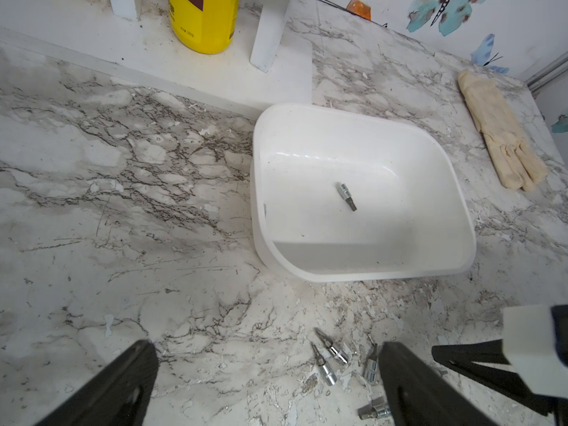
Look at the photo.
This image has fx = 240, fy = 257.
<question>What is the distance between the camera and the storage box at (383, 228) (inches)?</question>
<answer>~12.3 inches.</answer>
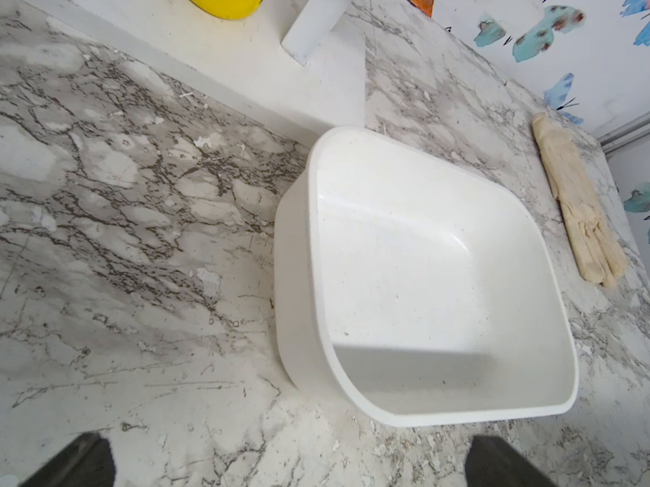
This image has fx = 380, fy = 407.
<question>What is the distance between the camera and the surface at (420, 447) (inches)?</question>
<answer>~10.9 inches.</answer>
